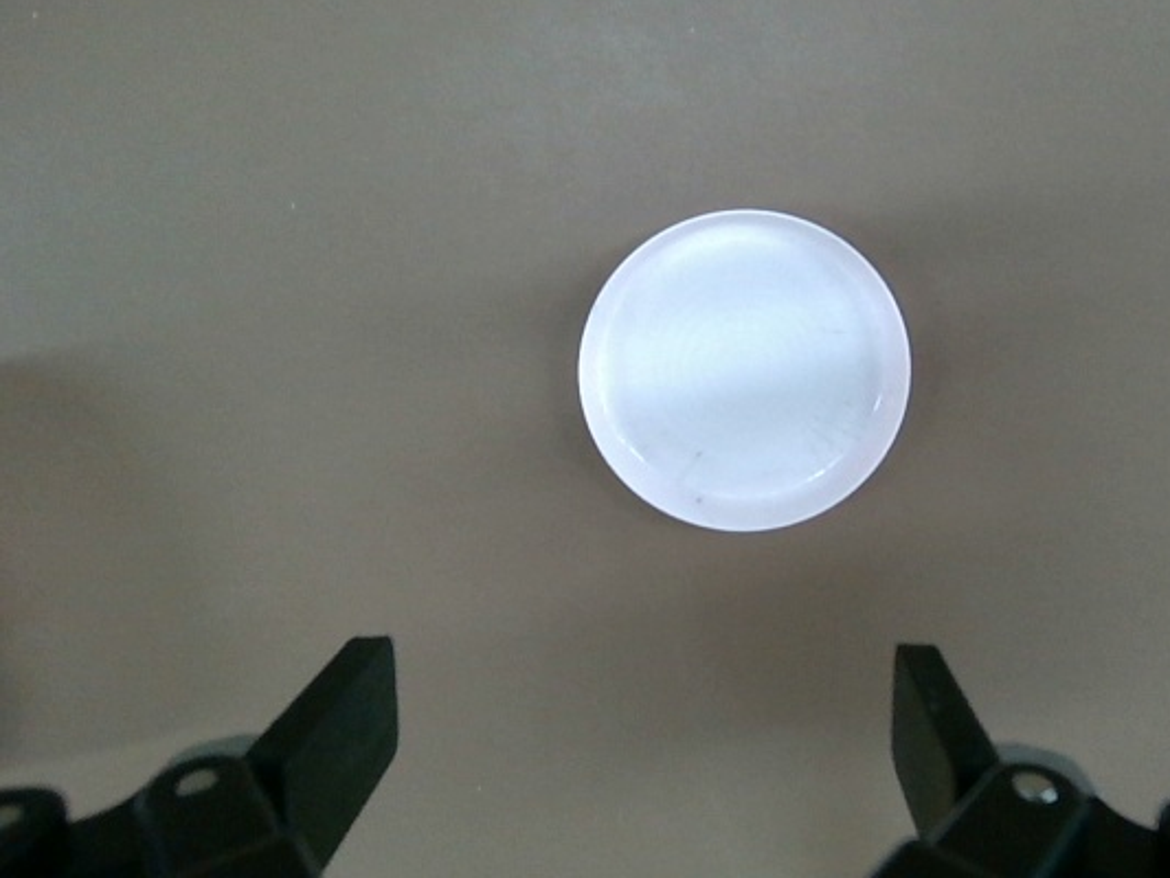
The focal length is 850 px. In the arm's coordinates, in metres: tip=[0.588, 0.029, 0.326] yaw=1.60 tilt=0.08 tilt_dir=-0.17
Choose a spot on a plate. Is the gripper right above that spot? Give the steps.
Plate: pixel (743, 345)
Going straight down, the gripper lands at: (691, 347)
Gap right in the image: about 0.029 m
Gap up in the image: about 0.000 m
Image right, in the arm's axes = (cos(yaw), sin(yaw)) = (cos(1.60), sin(1.60)) = (-0.029, 1.000)
Image up, in the arm's axes = (-sin(yaw), cos(yaw)) = (-1.000, -0.029)
Move = gap right * image right + gap up * image up = 0.029 * (-0.029, 1.000) + 0.000 * (-1.000, -0.029) = (-0.001, 0.029) m
New position = tip + move = (0.588, 0.029) + (-0.001, 0.029) = (0.587, 0.058) m
Distance to move = sqrt((-0.001)^2 + 0.029^2) = 0.029 m
Lined up (within 0.02 m)? 0.029 >= 0.02, so no
